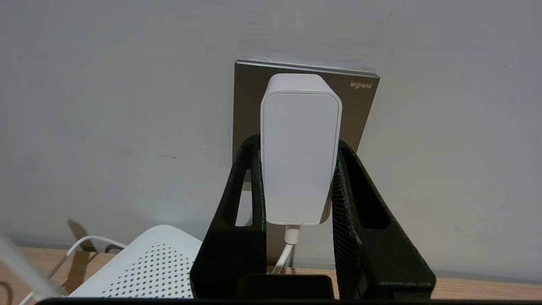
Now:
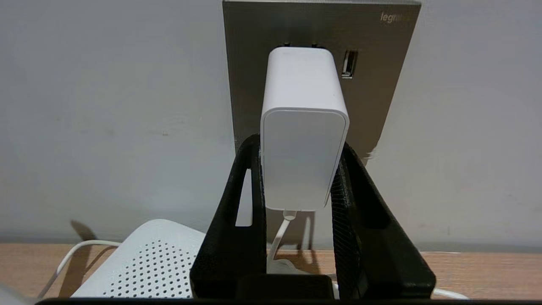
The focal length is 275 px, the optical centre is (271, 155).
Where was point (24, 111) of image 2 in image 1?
[58, 129]
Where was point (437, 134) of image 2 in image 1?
[398, 172]
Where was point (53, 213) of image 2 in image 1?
[60, 219]
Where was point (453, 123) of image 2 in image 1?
[410, 164]
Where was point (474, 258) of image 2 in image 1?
hidden
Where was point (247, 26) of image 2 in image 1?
[251, 80]
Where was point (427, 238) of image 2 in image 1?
hidden
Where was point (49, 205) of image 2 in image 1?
[59, 211]
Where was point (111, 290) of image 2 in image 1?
[110, 290]
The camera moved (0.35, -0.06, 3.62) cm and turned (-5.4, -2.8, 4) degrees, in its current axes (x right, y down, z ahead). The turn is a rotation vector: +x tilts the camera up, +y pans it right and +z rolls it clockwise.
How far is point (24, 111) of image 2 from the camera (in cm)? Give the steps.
Same point in image 1: (58, 129)
Lens distortion: small
Without the rotation = (58, 129) rotated by (5.4, 2.8, -4) degrees = (74, 118)
Disparity in x = 74 − 24 = 50 px
Pixels from centre = 74 − 271 = -197 px
Depth = (focal length × move right − pixels from centre × move ahead) ÷ disparity = (275 × 0.35 − (-197) × 3.62) ÷ 50 = (96.25 − (-713.14)) ÷ 50 = 809.39 ÷ 50 = 16.2 cm
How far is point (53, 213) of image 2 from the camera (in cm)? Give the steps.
Same point in image 1: (60, 219)
Lens distortion: small
Without the rotation = (60, 219) rotated by (5.4, 2.8, -4) degrees = (88, 204)
Disparity in x = 88 − 53 = 35 px
Pixels from centre = 88 − 271 = -183 px
Depth = (focal length × move right − pixels from centre × move ahead) ÷ disparity = (275 × 0.35 − (-183) × 3.62) ÷ 35 = (96.25 − (-662.46)) ÷ 35 = 758.71 ÷ 35 = 21.7 cm
